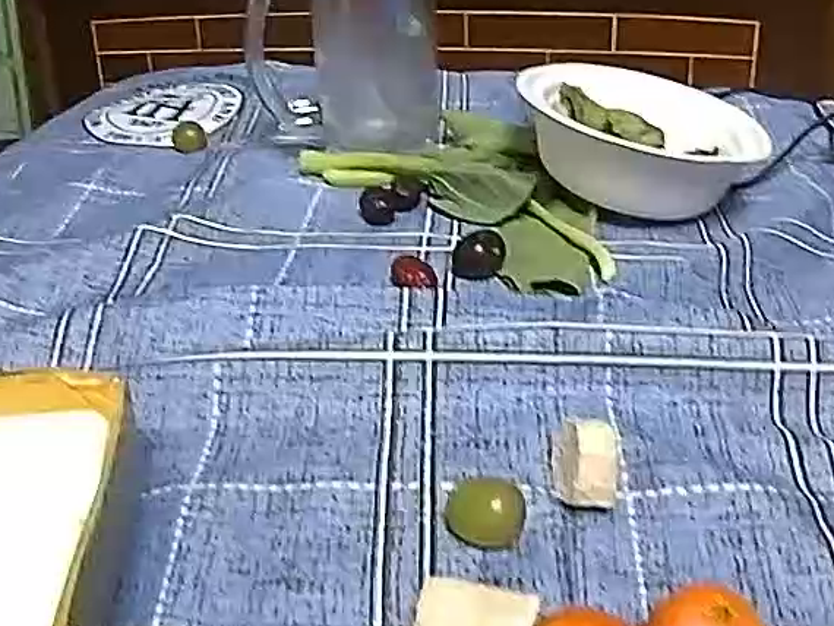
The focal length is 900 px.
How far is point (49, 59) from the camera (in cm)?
127.1
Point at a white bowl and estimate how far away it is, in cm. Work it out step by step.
Location: (672, 183)
Endpoints: (535, 122), (759, 170)
Apparent size = sqrt((759 - 535)^2 + (170 - 122)^2) = 229 px
Actual size ≈ 12.4 cm
Depth = focal length * actual size / apparent size = 900 * 12.4 / 229 = 48.7 cm
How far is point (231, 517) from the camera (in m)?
0.30
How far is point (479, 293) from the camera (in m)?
0.41
